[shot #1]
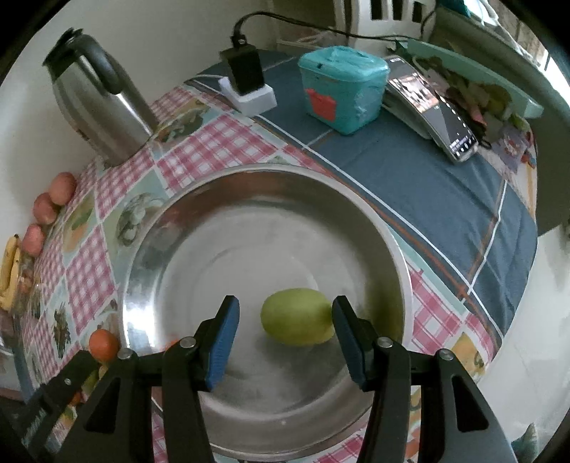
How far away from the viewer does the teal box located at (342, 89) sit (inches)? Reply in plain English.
Along the camera's viewing axis, the teal box located at (342, 89) is 6.4 inches out.

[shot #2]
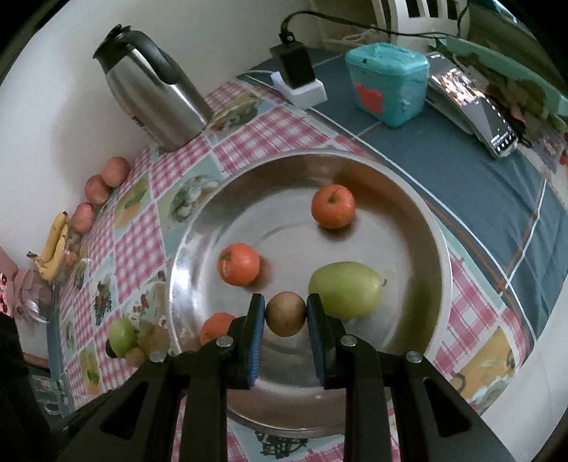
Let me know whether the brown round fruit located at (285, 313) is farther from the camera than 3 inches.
Yes

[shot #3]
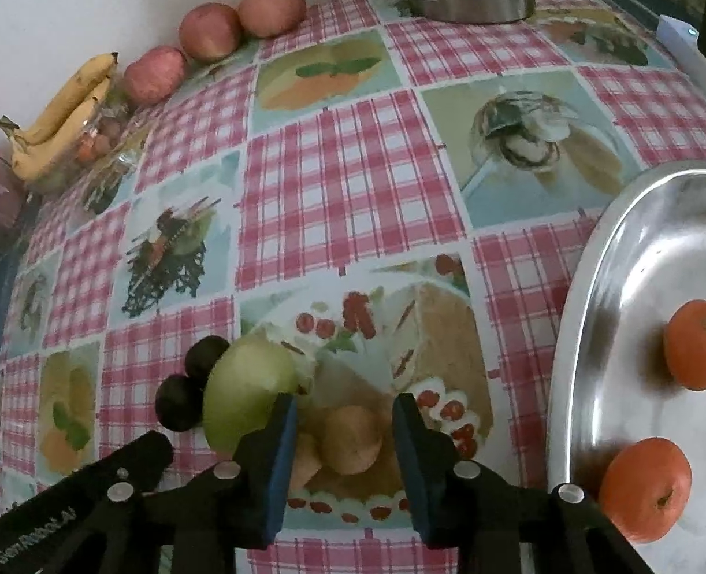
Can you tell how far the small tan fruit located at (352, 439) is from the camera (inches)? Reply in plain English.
The range from the camera to the small tan fruit located at (352, 439) is 4.7 inches.

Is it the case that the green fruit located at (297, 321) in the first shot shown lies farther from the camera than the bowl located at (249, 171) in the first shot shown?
No

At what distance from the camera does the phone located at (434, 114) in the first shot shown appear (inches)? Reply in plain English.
The phone located at (434, 114) in the first shot shown lies at roughly 7.0 inches from the camera.

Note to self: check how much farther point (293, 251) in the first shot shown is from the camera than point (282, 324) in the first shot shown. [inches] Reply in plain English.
The camera's distance to point (293, 251) in the first shot shown is greater than its distance to point (282, 324) in the first shot shown by 2.0 inches.

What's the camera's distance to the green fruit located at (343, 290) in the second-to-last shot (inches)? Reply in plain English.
The green fruit located at (343, 290) in the second-to-last shot appears at a camera distance of 5.0 inches.

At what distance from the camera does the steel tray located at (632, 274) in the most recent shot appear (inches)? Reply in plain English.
The estimated depth of the steel tray located at (632, 274) in the most recent shot from the camera is 4.7 inches.

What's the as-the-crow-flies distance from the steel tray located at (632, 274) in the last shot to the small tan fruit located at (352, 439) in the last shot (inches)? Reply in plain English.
The distance from the steel tray located at (632, 274) in the last shot to the small tan fruit located at (352, 439) in the last shot is 5.4 inches.

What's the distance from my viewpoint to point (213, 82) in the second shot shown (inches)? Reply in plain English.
Looking through the camera, point (213, 82) in the second shot shown is about 15.3 inches away.

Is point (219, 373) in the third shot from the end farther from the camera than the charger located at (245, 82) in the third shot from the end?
No

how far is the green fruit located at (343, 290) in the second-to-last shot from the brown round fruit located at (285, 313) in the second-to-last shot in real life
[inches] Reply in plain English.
Going straight from the brown round fruit located at (285, 313) in the second-to-last shot to the green fruit located at (343, 290) in the second-to-last shot covers 1.5 inches.

